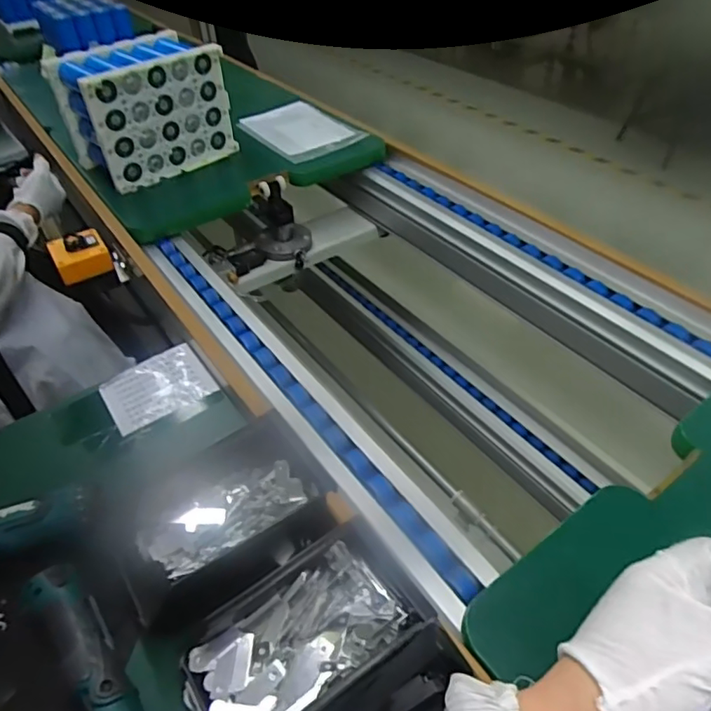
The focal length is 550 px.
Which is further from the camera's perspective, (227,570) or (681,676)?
(227,570)

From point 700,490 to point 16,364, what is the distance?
903 mm

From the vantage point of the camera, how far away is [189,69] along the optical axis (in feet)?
2.921

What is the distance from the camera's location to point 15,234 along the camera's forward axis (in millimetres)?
823

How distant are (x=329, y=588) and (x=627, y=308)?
0.531m

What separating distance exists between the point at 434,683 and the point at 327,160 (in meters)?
0.880

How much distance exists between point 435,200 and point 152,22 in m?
1.235

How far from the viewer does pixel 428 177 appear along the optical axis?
96.2 cm

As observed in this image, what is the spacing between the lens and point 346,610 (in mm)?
405

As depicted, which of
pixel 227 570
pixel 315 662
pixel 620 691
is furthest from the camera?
pixel 227 570

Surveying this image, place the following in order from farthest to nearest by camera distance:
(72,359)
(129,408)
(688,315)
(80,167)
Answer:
(80,167)
(72,359)
(688,315)
(129,408)

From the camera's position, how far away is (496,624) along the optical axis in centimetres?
41.2

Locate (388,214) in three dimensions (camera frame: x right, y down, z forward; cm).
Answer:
(5.9, -25.6, 99.7)

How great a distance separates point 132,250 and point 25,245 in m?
0.188

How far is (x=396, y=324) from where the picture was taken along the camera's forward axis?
1259mm

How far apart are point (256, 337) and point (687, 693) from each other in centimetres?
54.6

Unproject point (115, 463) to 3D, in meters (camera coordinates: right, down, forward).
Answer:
(-0.241, 0.108, 0.549)

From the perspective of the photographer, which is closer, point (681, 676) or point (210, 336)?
point (681, 676)

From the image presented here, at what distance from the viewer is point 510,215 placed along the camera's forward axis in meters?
0.875

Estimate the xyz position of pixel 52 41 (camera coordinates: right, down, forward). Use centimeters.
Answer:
(-70.2, -72.8, 126.9)

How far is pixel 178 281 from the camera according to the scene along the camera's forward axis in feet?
2.517

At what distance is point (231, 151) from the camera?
1.014 m

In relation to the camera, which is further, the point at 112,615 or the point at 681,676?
the point at 112,615
